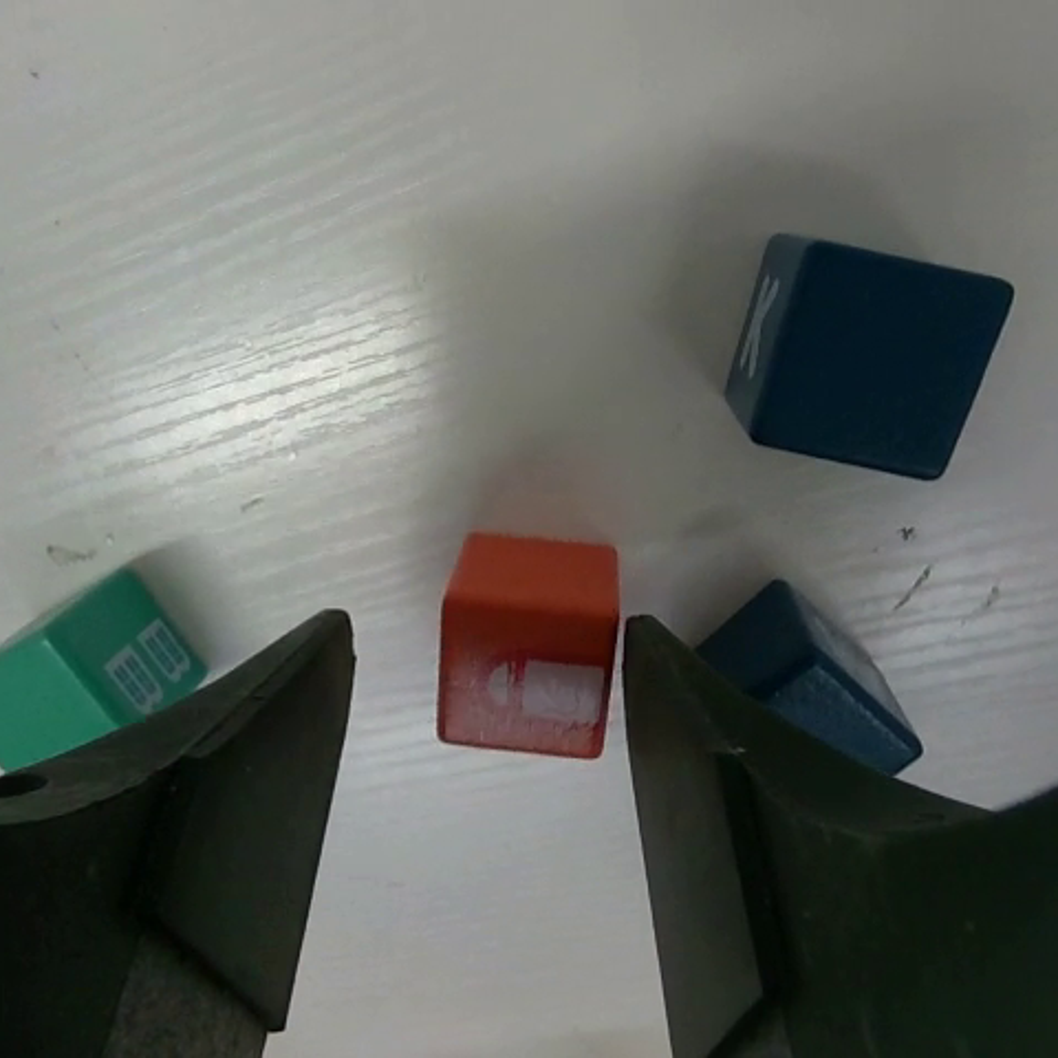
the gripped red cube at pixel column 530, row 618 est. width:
2.9 cm
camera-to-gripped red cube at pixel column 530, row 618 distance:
14.4 cm
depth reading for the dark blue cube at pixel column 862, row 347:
12.4 cm
